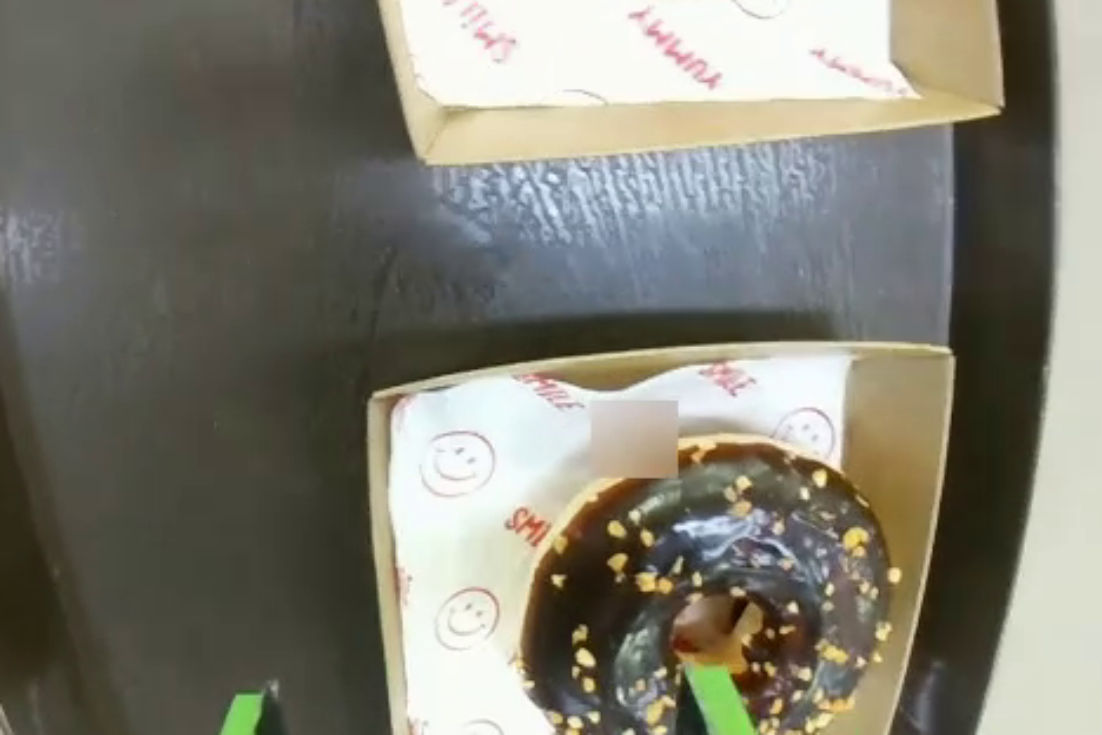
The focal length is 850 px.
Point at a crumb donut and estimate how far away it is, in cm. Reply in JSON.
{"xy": [747, 564], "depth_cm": 18.2}
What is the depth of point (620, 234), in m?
0.193
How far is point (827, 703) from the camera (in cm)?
19.5
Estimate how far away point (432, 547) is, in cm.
20.5
